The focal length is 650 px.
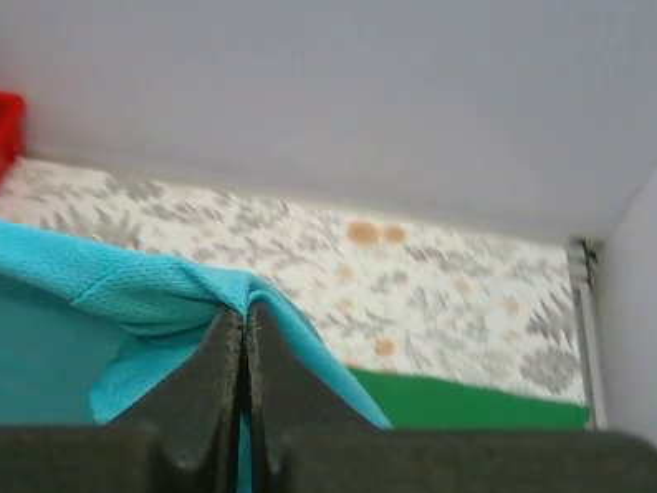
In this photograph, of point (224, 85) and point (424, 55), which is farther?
point (224, 85)

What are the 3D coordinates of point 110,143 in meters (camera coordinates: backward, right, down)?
(-0.844, -0.293, -0.139)

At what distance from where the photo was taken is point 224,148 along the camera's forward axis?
82.0cm

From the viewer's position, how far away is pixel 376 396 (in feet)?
2.184

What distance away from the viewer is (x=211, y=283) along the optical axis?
14.1 centimetres

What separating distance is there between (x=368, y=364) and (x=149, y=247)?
0.966ft

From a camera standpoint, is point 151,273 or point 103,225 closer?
point 151,273

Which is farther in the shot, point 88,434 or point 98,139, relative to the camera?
point 98,139

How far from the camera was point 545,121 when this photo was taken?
0.735m

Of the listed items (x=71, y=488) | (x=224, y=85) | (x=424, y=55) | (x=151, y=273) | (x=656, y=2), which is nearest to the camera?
(x=71, y=488)

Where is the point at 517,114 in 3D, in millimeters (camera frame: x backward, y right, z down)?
(-733, 204, -144)

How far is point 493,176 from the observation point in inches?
31.56

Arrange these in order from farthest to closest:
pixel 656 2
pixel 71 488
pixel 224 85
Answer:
pixel 224 85, pixel 656 2, pixel 71 488

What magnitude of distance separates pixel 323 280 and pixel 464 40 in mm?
304

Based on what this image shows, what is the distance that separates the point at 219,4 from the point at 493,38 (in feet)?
0.933

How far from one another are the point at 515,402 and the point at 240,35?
479mm

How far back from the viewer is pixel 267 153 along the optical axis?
0.818m

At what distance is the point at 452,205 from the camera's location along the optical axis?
0.849 meters

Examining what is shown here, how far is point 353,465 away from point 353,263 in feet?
2.491

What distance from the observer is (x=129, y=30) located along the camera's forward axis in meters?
0.712

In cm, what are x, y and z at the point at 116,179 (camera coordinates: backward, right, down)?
(-83.7, -28.1, -8.9)

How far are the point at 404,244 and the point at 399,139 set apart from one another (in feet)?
0.429

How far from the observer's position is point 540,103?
28.30 inches
